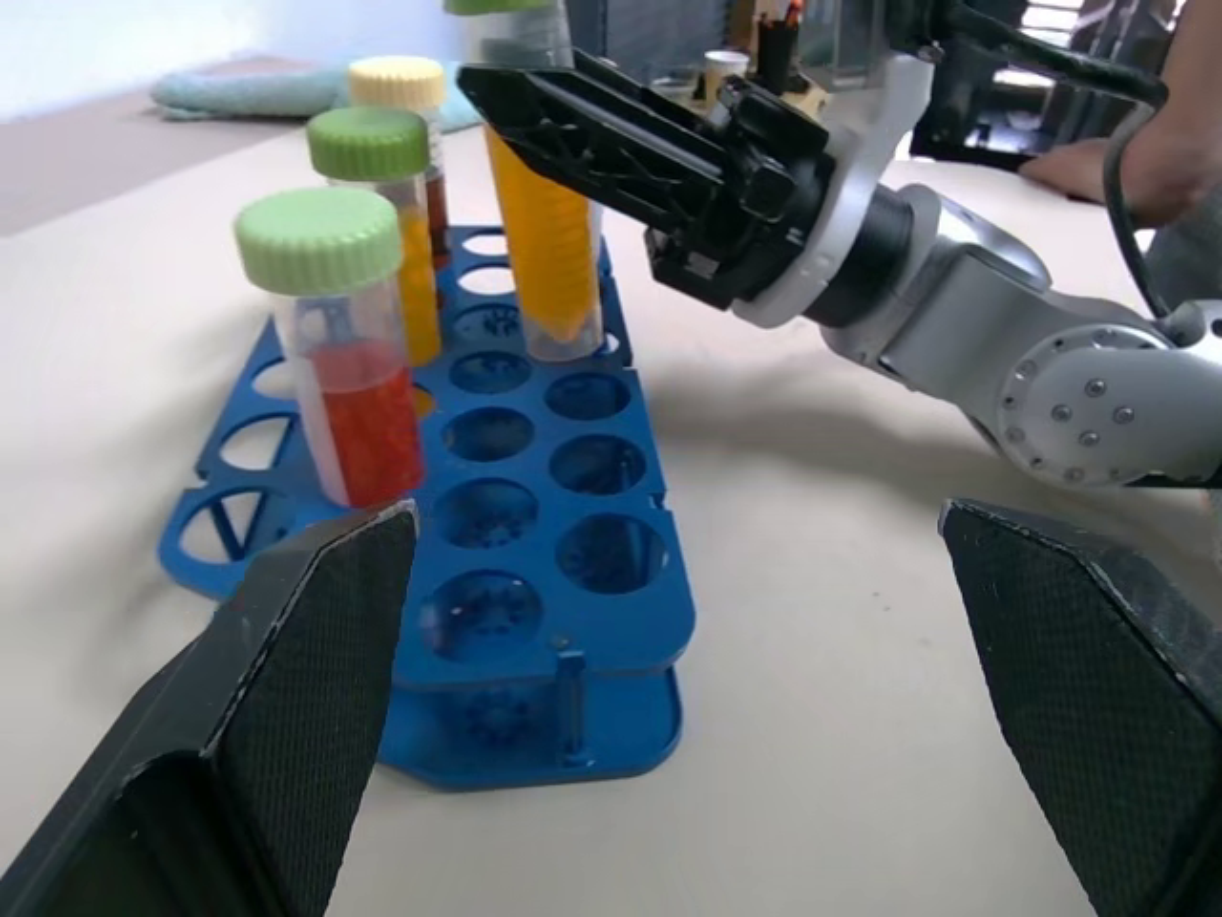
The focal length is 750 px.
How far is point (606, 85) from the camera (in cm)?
22.4
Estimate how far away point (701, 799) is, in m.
0.18
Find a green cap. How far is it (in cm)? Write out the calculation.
Position in the image: (312, 239)
Opposite edges: (239, 251), (398, 233)
Size in the image = sqrt((398 - 239)^2 + (251 - 233)^2) = 160 px
Real size: about 3.5 cm
Depth = focal length * real size / size in the image = 750 * 3.5 / 160 = 16.4 cm
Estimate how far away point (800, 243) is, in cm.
22.0
